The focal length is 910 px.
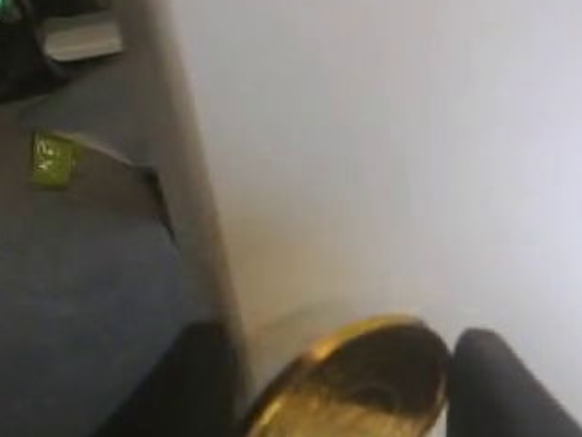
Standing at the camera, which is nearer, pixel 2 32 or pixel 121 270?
pixel 2 32

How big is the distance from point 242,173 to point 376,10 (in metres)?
0.024

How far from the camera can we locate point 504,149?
0.393 ft

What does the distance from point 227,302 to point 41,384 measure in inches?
33.75

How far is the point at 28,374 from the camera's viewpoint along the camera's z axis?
35.93 inches

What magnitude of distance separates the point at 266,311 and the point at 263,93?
0.030 metres

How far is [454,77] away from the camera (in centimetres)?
11.0

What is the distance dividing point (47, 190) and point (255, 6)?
2.550ft

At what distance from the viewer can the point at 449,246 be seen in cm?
12.5

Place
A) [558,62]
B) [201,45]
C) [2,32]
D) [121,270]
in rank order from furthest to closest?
[121,270] > [2,32] > [558,62] > [201,45]

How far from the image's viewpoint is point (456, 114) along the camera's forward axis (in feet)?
0.371

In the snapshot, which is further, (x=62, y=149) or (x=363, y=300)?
(x=62, y=149)

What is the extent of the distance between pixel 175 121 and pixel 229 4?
15 millimetres

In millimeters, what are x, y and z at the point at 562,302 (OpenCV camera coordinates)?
(42, 13, 142)

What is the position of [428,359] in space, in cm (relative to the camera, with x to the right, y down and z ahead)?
(1.7, 1.8, 11.5)

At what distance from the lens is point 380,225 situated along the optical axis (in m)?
0.118

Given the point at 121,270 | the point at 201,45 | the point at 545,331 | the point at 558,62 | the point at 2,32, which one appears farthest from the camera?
the point at 121,270

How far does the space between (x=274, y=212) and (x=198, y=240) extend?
1.0 centimetres

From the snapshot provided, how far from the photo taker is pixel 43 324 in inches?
35.22

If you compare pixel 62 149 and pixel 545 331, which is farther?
pixel 62 149

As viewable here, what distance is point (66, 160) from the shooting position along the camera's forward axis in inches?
32.83

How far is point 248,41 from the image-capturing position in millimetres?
96

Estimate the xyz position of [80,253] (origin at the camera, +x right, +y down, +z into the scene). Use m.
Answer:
(-0.198, 0.033, 0.879)
